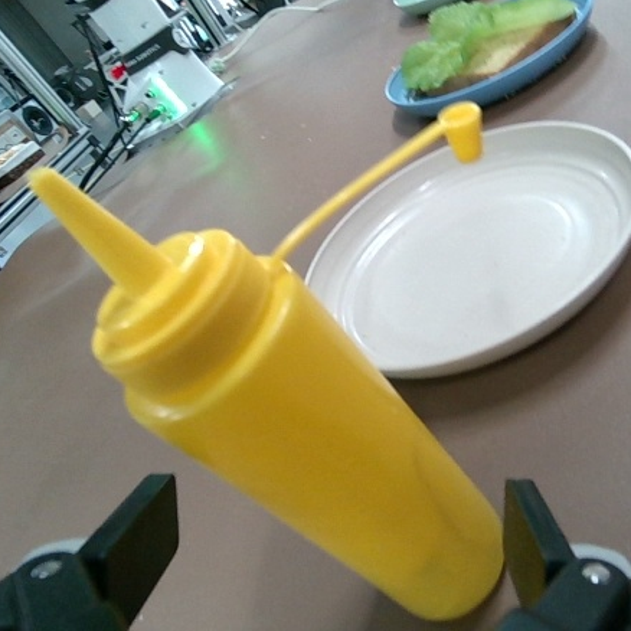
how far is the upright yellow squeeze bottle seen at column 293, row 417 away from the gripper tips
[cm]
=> 6.0
